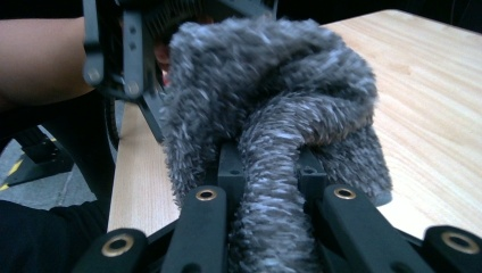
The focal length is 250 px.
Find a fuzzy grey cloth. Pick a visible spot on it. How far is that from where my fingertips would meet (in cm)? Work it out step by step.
Where the fingertips would meet: pixel (260, 150), depth: about 11.2 cm
Fuzzy grey cloth: pixel (273, 102), depth: about 8.5 cm
Forward = object depth - fingertip depth = 8.5 - 11.2 = -2.7 cm
Right of the fingertips: about 0.2 cm
Down from the fingertips: about -1.8 cm
Straight-line distance = sqrt(forward^2 + right^2 + down^2) = sqrt((-2.7)^2 + 0.2^2 + (-1.8)^2) = 3.3 cm
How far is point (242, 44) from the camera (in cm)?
7.8
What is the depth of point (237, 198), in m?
0.074
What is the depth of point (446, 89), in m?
0.318
